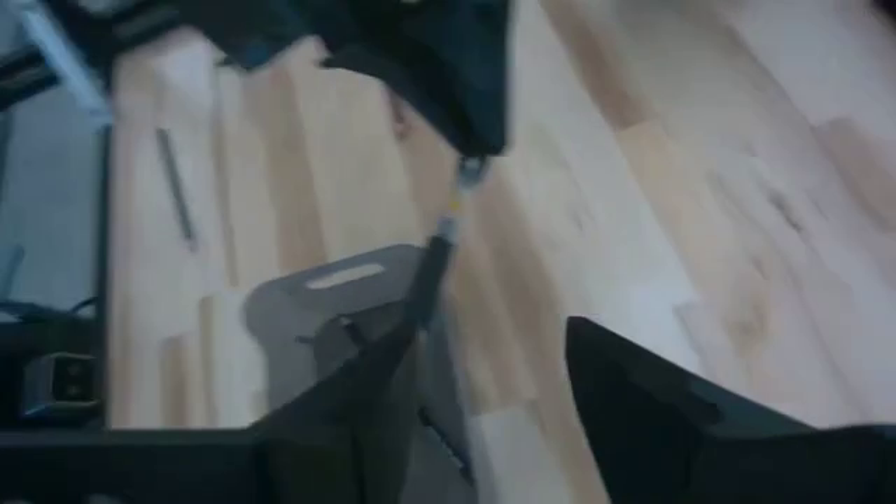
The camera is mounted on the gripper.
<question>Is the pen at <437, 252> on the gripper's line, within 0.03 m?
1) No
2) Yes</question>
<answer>2</answer>
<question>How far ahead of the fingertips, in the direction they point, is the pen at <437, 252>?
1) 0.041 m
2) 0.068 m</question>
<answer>2</answer>
